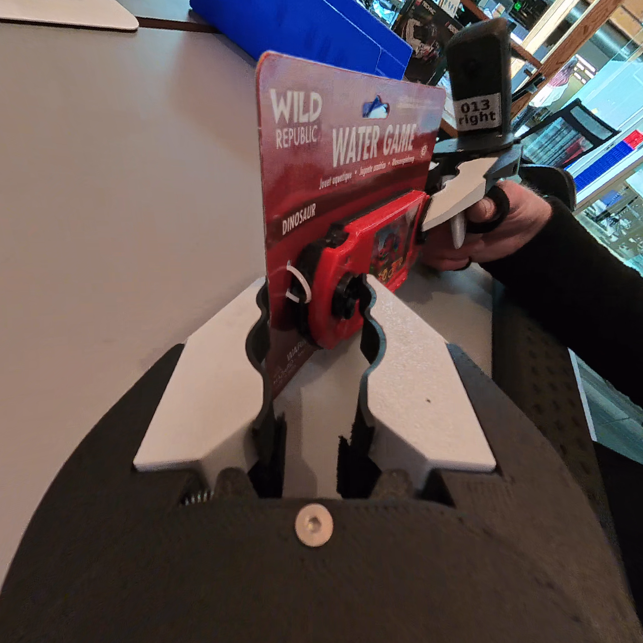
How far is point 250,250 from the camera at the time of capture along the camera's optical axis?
0.226 meters

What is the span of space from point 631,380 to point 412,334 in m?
0.405

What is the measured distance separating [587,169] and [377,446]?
5.588 metres

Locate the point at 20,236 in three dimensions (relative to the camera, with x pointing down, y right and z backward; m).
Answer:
(-0.044, -0.153, -0.153)

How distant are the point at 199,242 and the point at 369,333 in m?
0.156

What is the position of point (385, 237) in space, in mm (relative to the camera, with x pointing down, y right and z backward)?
(-46, 34, -163)

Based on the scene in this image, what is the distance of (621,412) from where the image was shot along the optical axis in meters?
2.241

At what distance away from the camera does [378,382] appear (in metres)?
0.081

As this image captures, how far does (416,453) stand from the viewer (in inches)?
2.55

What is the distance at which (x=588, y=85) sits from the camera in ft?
16.043

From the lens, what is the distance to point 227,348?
3.56 inches

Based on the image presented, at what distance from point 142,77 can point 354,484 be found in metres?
0.377

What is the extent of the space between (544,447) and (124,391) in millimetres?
156

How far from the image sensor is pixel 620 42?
4582 millimetres

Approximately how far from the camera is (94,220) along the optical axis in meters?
0.177

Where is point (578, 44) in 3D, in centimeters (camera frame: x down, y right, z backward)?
(-250.5, 231.5, -271.6)

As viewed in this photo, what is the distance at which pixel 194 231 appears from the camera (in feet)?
0.688

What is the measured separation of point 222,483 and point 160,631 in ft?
0.067
